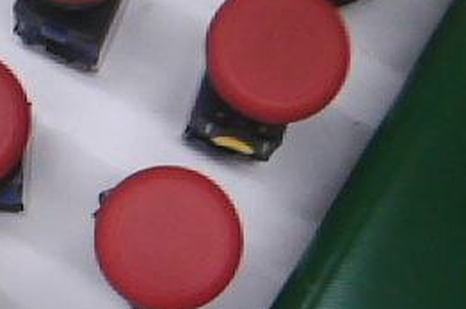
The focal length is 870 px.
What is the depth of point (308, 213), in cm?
29.7
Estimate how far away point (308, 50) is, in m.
0.227
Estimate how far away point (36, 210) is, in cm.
29.6
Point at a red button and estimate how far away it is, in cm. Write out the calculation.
Pixel: (168, 228)
Edges: (95, 239), (241, 239)
Size in pixels = 241 - 95 = 146 px
True size ≈ 3.7 cm
Depth = focal length * true size / size in pixels = 870 * 3.7 / 146 = 22.0 cm
